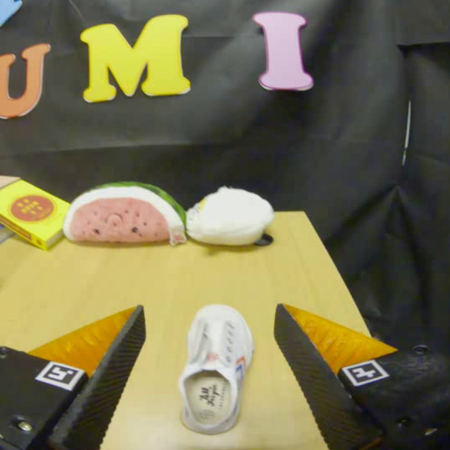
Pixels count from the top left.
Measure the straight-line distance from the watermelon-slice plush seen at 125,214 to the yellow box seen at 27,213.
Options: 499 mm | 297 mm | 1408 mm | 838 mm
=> 297 mm
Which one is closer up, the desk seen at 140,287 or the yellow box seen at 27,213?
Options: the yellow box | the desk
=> the desk
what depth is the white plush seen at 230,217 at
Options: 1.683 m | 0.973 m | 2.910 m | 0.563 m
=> 0.563 m
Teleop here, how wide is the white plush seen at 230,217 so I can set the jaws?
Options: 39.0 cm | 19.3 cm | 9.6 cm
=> 19.3 cm
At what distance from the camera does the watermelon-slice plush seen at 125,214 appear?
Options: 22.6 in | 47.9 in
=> 22.6 in
